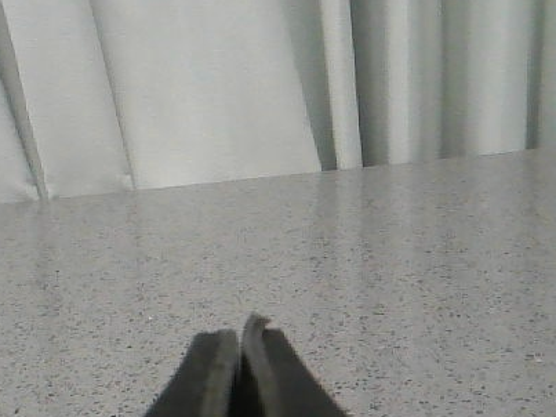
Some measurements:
Query: Is it more than 3 inches from the camera to the spot at (273, 385)? True or false?
Result: True
Query: Distance of the spot at (348, 287) from camera < 30 inches? True or false?
Result: True
Query: From where this photo was taken, how far away is the spot at (13, 314)? Round it.
Result: 17 inches
Query: Out of the spot at (358, 155) and the spot at (444, 329), which one is the farther away?
Result: The spot at (358, 155)
Query: the depth at the spot at (91, 108)? Round it.
Result: 26 inches
Query: Checking: how far is the spot at (349, 3) from my camera right now? Round it.
Result: 26 inches
